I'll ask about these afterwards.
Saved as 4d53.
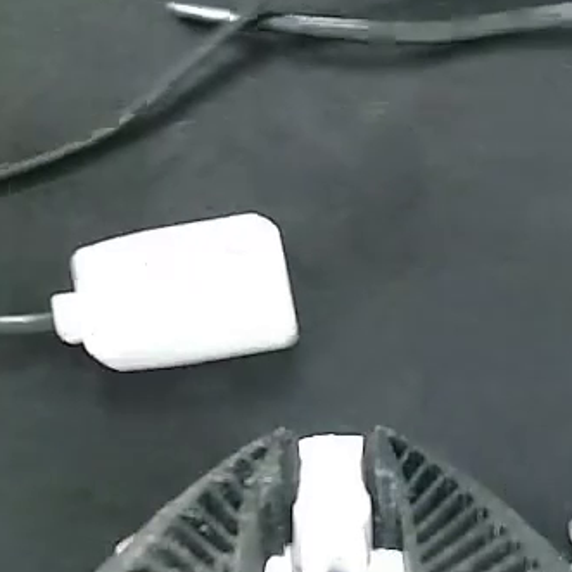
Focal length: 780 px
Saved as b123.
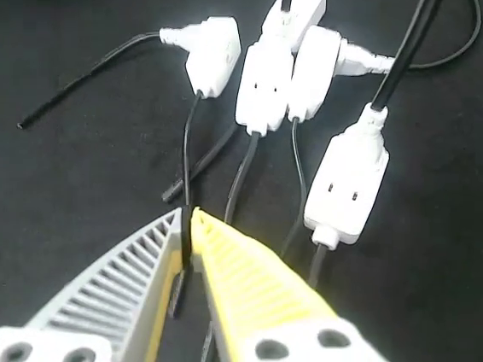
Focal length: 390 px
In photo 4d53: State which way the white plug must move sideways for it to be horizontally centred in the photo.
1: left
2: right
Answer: 2
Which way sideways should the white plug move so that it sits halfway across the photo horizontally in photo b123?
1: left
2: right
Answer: 1
